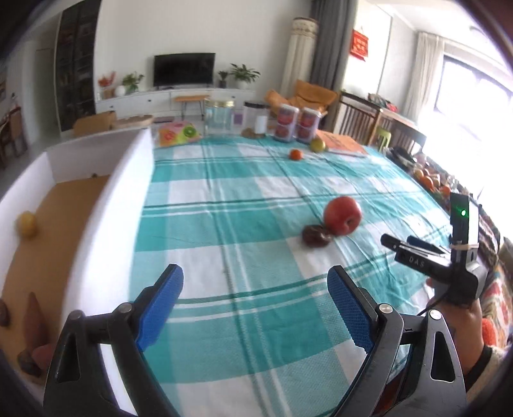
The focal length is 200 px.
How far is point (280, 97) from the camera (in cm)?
194.7
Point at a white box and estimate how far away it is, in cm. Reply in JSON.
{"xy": [106, 205], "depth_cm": 16.2}
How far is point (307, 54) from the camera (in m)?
2.044
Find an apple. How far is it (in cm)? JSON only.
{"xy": [342, 215], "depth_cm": 29.1}
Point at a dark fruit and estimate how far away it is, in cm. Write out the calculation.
Location: (316, 236)
Edges: (301, 236), (331, 236)
Span in pixels = 331 - 301 = 30 px
Physical span ≈ 4.5 cm
Distance from the camera = focal length * physical span / span in pixels = 200 * 4.5 / 30 = 30.0 cm
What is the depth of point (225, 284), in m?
0.231
